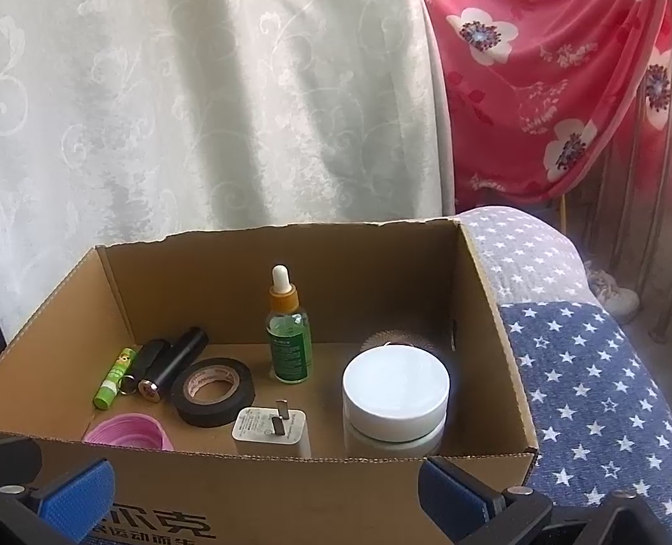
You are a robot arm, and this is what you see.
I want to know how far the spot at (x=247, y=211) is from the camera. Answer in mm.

1059 millimetres

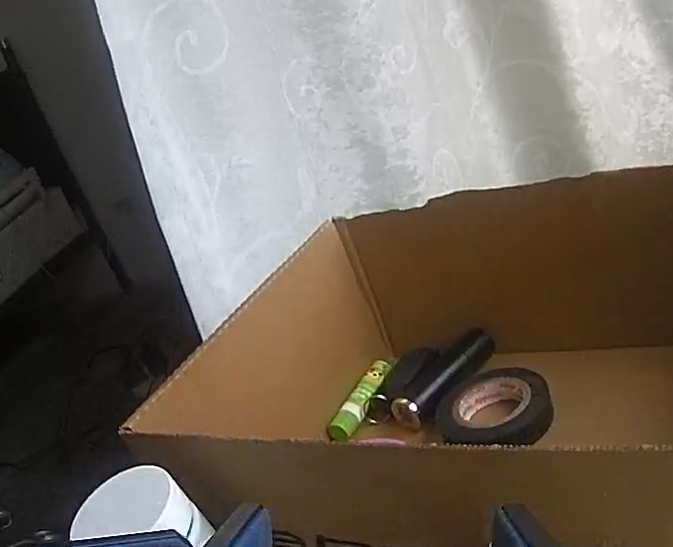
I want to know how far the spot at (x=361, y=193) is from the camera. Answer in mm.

780 millimetres

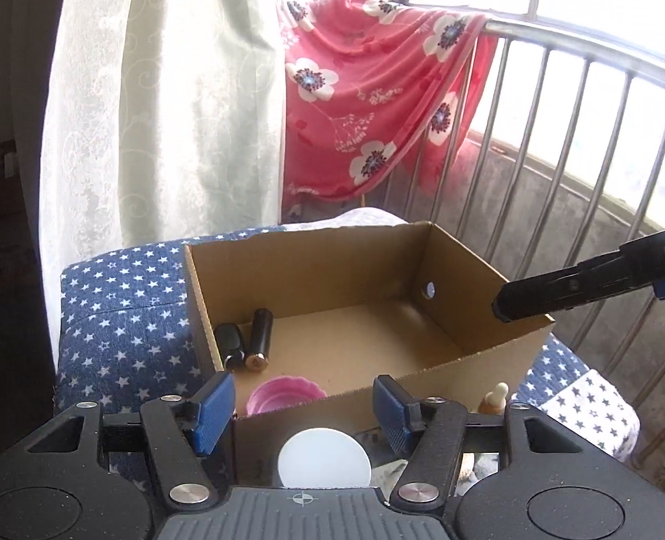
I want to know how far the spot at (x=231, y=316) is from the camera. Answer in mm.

423 millimetres

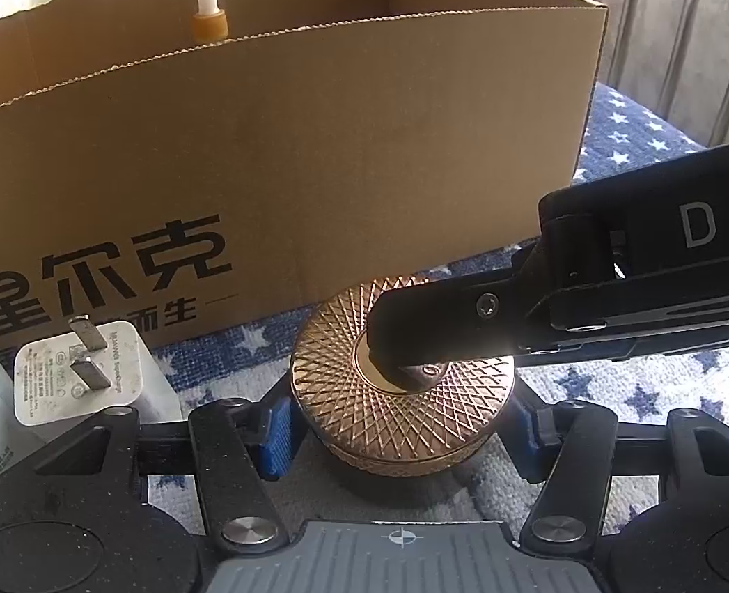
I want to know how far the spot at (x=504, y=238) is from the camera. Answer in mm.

222 millimetres

